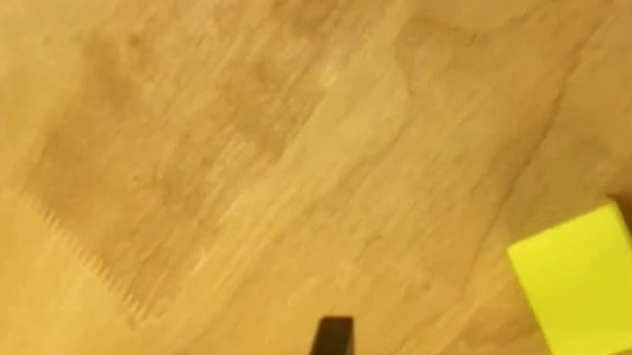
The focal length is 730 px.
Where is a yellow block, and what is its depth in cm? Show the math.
Position in the image: (578, 263)
Endpoints: (561, 224), (614, 353)
Size in the image = sqrt((614 - 561)^2 + (353 - 224)^2) = 139 px
Actual size: about 3.4 cm
Depth = focal length * actual size / size in the image = 730 * 3.4 / 139 = 17.9 cm
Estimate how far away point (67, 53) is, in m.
0.245
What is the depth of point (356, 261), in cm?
22.6
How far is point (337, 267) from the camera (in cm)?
22.9
